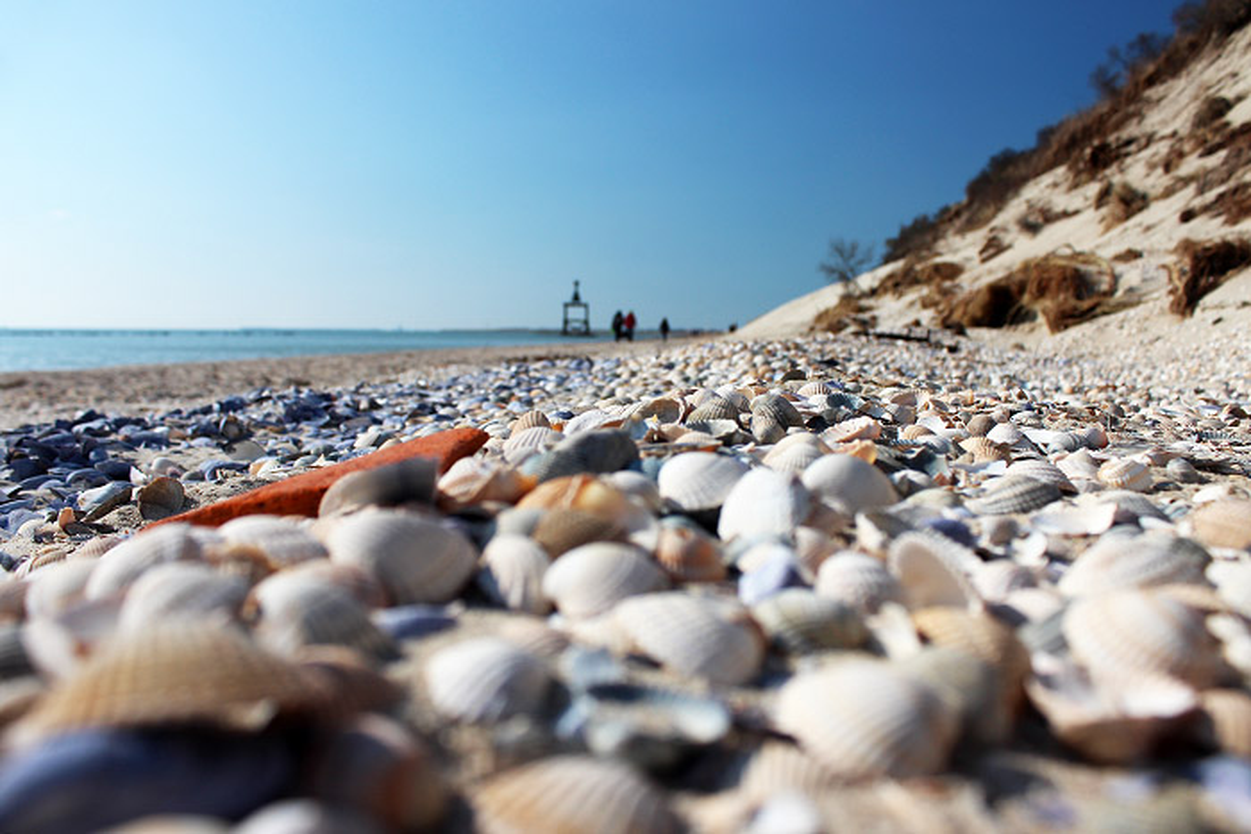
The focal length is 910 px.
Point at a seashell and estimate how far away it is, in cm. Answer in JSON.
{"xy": [172, 683], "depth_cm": 11.5}
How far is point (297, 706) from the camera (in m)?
0.117
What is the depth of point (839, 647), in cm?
15.9
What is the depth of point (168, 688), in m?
0.114
